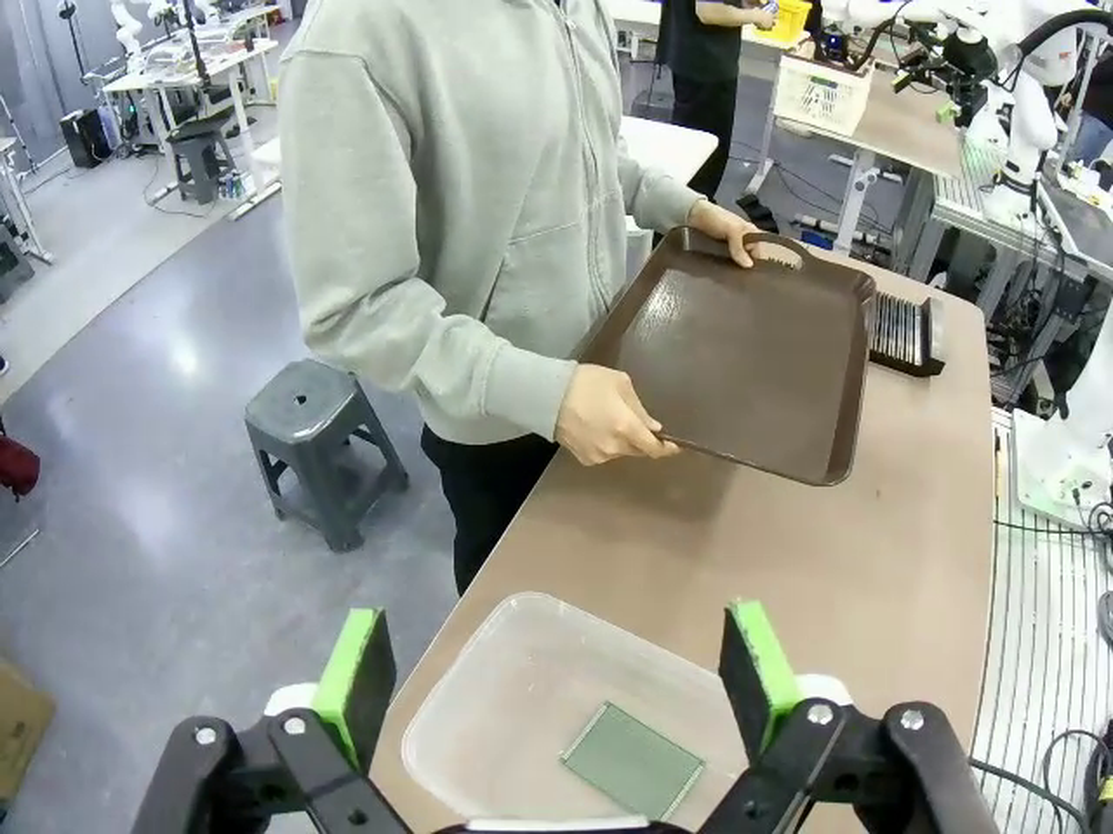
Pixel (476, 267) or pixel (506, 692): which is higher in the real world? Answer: pixel (476, 267)
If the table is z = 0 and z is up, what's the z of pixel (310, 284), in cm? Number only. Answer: 30.3
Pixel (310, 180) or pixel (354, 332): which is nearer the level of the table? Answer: pixel (354, 332)
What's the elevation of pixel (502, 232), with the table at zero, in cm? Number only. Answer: 29.7
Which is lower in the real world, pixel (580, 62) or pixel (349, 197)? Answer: pixel (349, 197)
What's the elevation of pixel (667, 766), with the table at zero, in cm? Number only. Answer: 0.0
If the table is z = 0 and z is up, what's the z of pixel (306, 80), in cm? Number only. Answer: 47.8
